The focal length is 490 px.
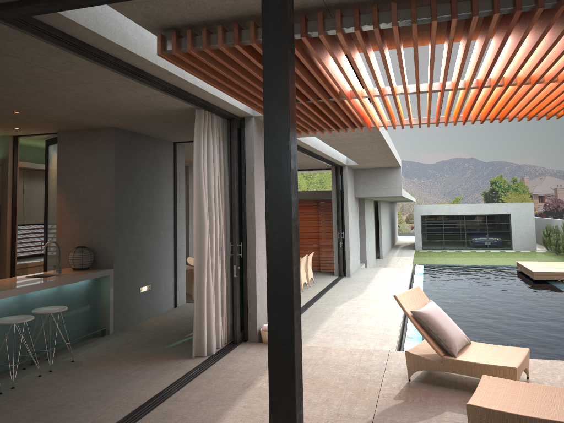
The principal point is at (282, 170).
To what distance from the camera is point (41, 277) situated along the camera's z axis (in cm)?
652

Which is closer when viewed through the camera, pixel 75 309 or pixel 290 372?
pixel 290 372

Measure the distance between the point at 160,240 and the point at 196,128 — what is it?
10.0ft

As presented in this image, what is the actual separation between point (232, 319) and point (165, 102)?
2.97 metres

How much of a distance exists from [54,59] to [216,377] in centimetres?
343

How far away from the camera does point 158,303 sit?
810 cm

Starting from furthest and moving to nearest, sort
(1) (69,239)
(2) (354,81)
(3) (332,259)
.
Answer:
(3) (332,259) > (1) (69,239) > (2) (354,81)

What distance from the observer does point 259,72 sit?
3.90 m

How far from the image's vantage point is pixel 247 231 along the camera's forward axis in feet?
21.1

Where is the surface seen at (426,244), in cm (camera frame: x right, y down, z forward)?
(895, 456, 3012)

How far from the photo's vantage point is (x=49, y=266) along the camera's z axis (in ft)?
25.8

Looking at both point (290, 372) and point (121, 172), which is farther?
point (121, 172)

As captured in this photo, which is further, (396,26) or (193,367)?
(193,367)

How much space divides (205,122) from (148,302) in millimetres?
3463

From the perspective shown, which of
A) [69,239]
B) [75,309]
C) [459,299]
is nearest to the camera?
[75,309]

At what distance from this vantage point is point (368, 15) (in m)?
2.96

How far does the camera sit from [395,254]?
27499mm

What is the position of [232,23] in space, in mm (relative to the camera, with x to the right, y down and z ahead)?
(-336, -990, 3285)

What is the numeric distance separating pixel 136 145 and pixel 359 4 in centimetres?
544

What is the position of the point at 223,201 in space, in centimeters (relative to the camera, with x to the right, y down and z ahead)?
(-76, 41, 640)

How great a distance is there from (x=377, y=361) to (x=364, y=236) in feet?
42.6

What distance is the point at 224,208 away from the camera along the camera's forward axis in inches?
252

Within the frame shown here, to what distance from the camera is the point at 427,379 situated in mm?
4825
